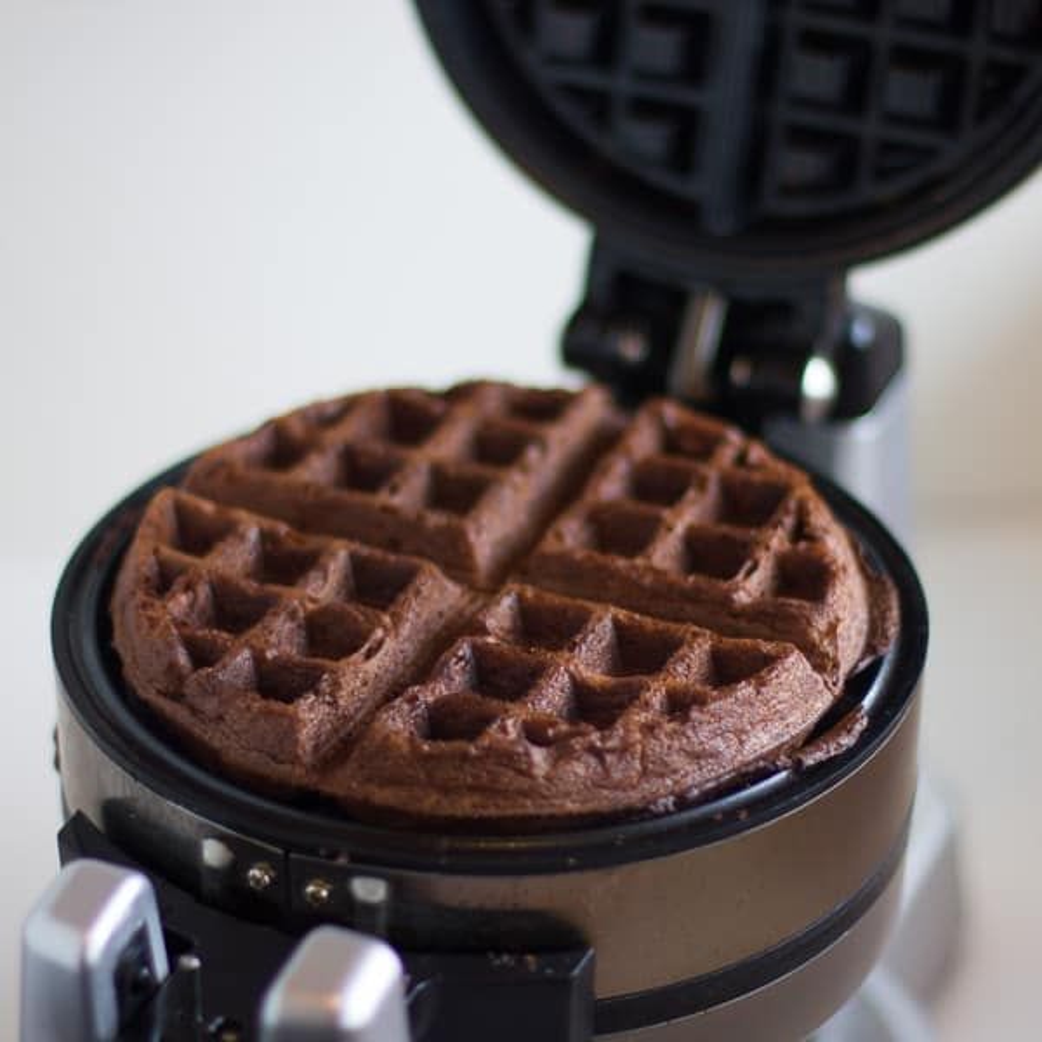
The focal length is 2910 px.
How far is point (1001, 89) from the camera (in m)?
0.786
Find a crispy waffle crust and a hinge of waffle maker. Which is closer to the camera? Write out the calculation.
Crispy waffle crust: pixel (495, 606), depth ≈ 68.9 cm
Hinge of waffle maker: pixel (733, 342), depth ≈ 83.2 cm
Compare the depths: 68.9 < 83.2
Answer: crispy waffle crust
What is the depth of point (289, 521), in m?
0.741
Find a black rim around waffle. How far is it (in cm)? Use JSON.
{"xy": [421, 846], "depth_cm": 61.5}
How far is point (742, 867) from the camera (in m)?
0.625
